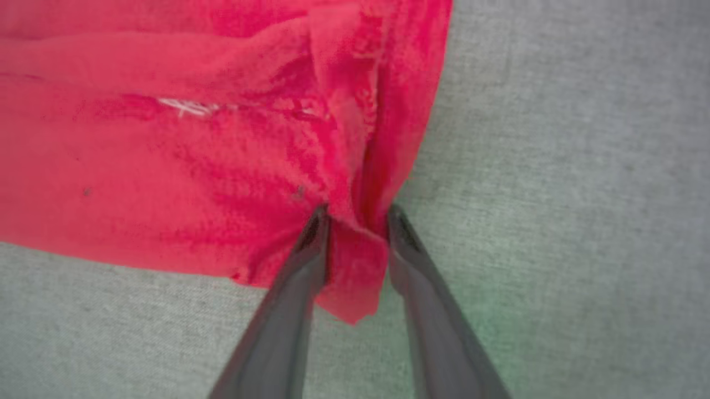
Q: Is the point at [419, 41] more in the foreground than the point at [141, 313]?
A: yep
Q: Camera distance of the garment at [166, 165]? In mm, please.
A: 91 mm
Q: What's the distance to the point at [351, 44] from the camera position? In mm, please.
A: 77 mm
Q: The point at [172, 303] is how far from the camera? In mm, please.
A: 102 mm
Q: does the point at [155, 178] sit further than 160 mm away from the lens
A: nope
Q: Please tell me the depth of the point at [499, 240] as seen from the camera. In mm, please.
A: 90 mm
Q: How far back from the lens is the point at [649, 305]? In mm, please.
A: 90 mm
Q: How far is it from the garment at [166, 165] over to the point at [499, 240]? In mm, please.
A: 115 mm
